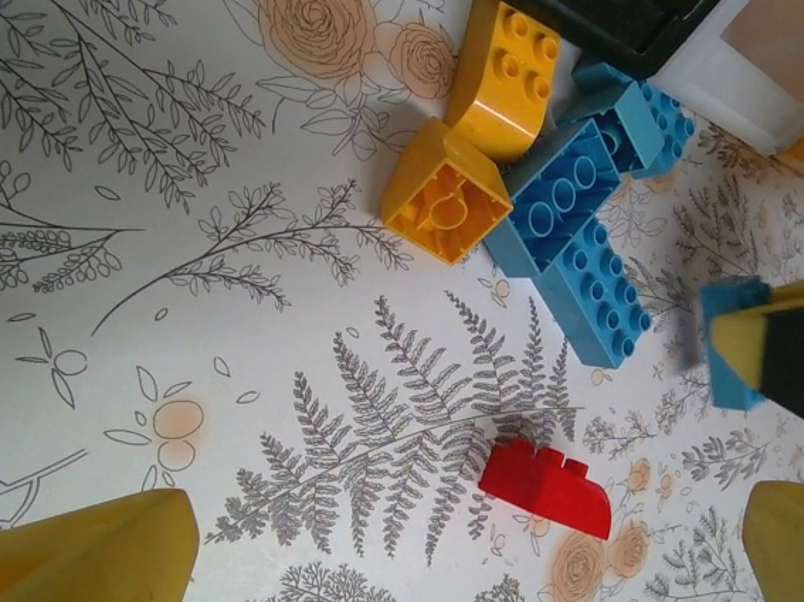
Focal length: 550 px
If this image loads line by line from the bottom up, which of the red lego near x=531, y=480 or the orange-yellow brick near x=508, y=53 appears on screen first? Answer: the red lego
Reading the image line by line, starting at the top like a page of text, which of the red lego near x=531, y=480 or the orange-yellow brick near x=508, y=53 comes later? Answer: the red lego
